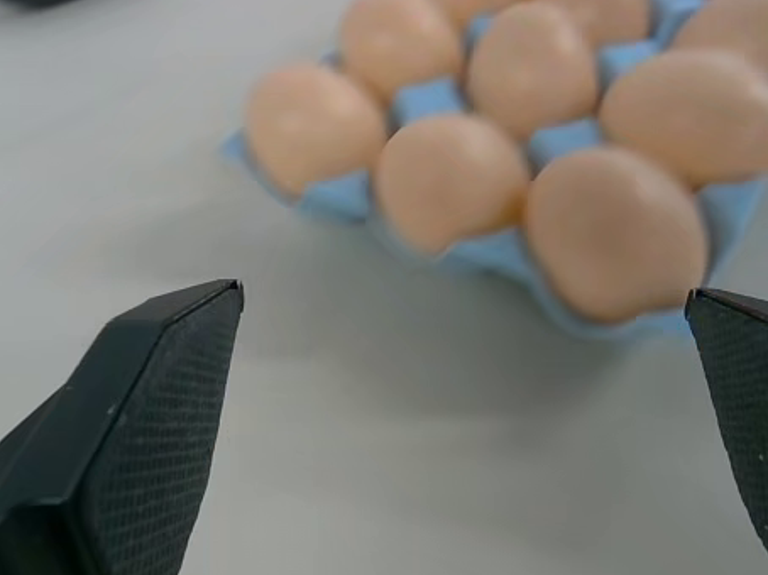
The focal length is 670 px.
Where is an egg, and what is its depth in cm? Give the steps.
Position in the image: (616, 237)
Edges: (531, 253), (699, 212)
Size in the image = √((699 - 531)² + (253 - 212)²) = 173 px
True size ≈ 3.7 cm
Distance from the camera = focal length · true size / size in the image = 670 · 3.7 / 173 = 14.3 cm
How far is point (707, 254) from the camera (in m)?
0.153
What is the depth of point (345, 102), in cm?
17.9
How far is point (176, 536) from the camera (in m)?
0.074
